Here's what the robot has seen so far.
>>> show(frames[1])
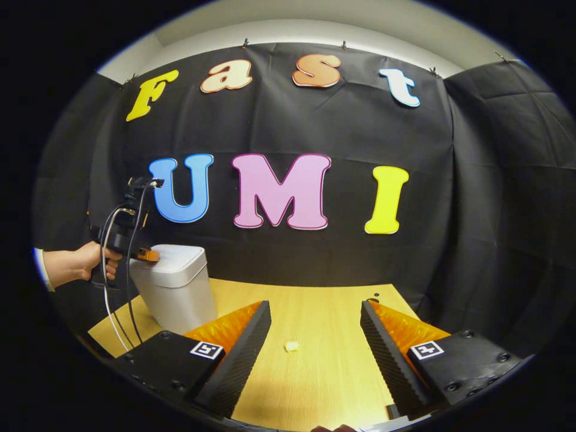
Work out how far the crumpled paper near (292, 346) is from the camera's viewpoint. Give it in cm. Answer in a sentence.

Its depth is about 44.0 cm.

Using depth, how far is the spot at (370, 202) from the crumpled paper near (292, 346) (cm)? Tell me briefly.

63.2 cm or so.

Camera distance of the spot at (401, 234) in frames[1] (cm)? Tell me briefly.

71.4 cm from the camera.

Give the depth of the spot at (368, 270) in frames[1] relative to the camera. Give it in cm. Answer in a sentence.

That's 76.4 cm.

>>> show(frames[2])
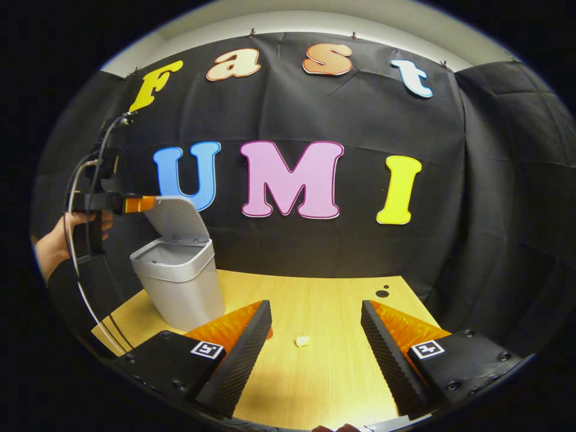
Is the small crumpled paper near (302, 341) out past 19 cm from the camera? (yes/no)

Yes

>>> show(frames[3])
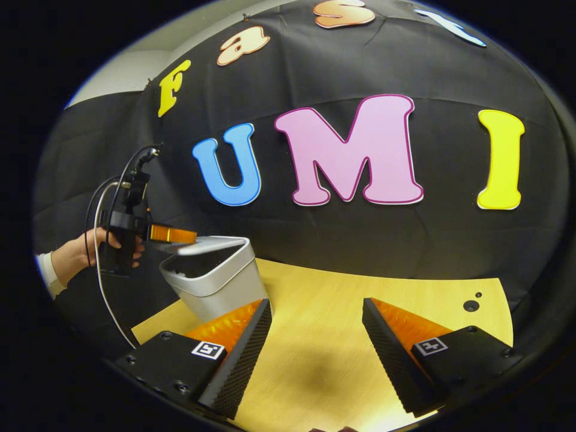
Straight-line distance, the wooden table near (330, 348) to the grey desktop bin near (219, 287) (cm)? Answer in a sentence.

It comes to 32.3 cm.

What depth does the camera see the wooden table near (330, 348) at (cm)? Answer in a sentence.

It's about 36.7 cm away.

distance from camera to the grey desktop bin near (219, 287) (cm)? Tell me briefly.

Roughly 35.9 cm from the viewpoint.

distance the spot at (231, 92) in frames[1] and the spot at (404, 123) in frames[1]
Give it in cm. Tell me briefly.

74.7 cm

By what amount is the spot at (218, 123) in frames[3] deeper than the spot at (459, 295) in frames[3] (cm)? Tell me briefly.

By about 20.2 cm.

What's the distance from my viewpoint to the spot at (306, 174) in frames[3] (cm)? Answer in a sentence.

It's 50.9 cm away.

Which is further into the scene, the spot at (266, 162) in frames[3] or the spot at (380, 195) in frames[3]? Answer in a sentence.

I think the spot at (266, 162) in frames[3].

